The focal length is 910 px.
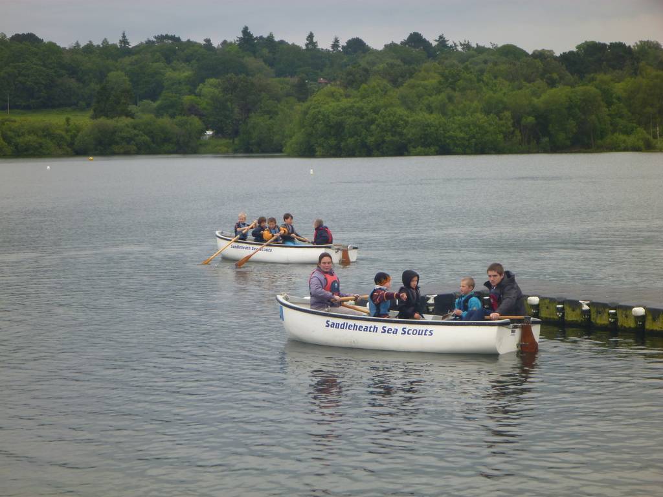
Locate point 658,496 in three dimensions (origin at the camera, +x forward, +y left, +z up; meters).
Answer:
(13.26, -4.76, -3.60)

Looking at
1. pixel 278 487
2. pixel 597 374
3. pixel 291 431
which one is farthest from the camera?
pixel 597 374

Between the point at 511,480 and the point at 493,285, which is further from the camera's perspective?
the point at 493,285

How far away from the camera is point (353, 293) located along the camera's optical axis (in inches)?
1213

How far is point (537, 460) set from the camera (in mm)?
14805

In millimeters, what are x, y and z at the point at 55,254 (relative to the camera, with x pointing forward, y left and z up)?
(44406, 13462, -300)

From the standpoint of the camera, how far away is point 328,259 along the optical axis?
22703 millimetres

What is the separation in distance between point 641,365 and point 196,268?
2239cm

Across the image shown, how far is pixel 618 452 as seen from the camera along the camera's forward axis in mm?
15102

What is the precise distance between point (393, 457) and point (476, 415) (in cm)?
282

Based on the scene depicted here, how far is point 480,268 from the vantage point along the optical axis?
3544 centimetres

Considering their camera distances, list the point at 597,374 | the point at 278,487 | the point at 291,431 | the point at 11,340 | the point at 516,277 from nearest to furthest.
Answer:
the point at 278,487
the point at 291,431
the point at 597,374
the point at 11,340
the point at 516,277

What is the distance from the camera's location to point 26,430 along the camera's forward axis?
1675 centimetres

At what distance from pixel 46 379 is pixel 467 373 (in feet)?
30.7

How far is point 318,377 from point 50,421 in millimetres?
5835

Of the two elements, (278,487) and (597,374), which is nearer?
(278,487)

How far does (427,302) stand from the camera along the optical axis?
25016mm

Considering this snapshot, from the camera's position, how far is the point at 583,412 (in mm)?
17188

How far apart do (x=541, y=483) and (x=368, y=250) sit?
2947 centimetres

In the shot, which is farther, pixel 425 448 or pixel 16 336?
pixel 16 336

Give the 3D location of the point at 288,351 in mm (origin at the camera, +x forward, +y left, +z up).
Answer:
(22672, 1072, -2554)

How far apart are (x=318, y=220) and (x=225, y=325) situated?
12.5m

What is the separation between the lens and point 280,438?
16078mm
